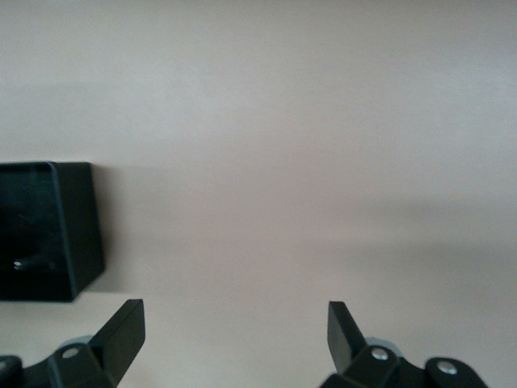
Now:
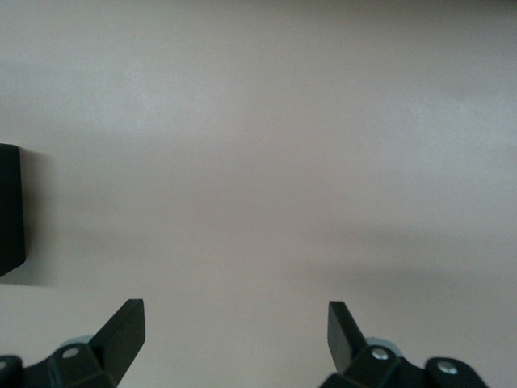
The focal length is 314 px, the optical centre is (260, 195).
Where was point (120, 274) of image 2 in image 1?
[195, 276]
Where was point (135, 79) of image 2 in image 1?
[192, 84]
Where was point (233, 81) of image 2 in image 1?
[290, 74]
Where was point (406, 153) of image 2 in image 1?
[484, 129]
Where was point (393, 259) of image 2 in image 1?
[475, 242]
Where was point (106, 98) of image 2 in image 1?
[166, 106]
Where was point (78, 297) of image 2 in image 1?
[157, 300]
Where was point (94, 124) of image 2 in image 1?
[157, 133]
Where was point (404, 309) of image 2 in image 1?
[491, 295]
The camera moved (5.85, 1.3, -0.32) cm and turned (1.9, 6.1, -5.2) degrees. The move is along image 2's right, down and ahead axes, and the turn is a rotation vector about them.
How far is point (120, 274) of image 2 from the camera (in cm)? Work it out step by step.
In image 1: (195, 276)
Lens distortion: small
Without the rotation = (195, 276) rotated by (-1.9, -6.1, 5.2) degrees = (151, 282)
Parallax in x = 151 - 120 = 31 px
Pixels from centre = 151 - 260 = -109 px
Depth = (focal length * move right - pixels from centre * move ahead) / parallax = (314 * 5.85 - (-109) * (-0.32)) / 31 = (1836.9 - 34.88) / 31 = 1802.02 / 31 = 58.1 cm
